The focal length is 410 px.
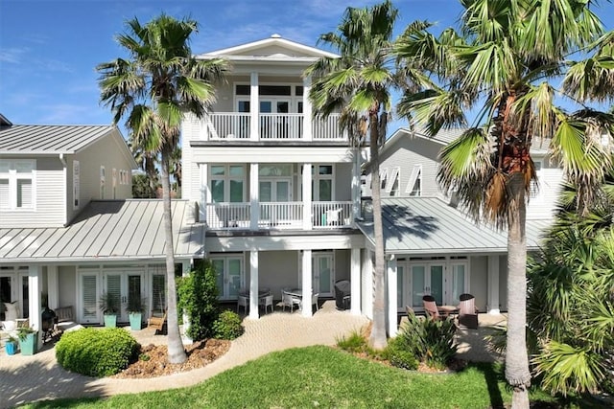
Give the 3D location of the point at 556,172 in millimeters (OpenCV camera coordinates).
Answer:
(10895, -1380, 18031)

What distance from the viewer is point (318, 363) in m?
11.8

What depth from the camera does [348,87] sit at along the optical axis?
40.1ft

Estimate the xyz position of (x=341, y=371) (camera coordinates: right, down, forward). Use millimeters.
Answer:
(930, 4556, 11289)

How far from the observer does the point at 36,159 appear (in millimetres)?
15672

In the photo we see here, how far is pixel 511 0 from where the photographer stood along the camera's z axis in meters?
7.05

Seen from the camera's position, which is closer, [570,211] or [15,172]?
[570,211]

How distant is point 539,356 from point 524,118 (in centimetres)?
474

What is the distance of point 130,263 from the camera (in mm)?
15812

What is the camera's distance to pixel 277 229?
55.4 ft

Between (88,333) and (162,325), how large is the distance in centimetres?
307

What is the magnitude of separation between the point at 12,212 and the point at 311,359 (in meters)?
12.4

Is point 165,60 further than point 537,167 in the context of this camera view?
No

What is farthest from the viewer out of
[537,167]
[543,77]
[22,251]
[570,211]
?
[537,167]

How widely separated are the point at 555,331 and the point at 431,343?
438cm

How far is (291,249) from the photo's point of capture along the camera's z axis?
16.9 metres

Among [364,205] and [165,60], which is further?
[364,205]

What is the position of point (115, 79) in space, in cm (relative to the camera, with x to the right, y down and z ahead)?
(-516, -336, 1116)

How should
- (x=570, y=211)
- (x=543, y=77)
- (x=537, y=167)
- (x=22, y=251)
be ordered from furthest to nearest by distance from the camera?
(x=537, y=167) → (x=22, y=251) → (x=570, y=211) → (x=543, y=77)

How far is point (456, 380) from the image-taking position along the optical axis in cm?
1085

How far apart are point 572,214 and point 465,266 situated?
8351 millimetres

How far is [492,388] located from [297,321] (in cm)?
756

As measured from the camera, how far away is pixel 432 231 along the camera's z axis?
16234 millimetres
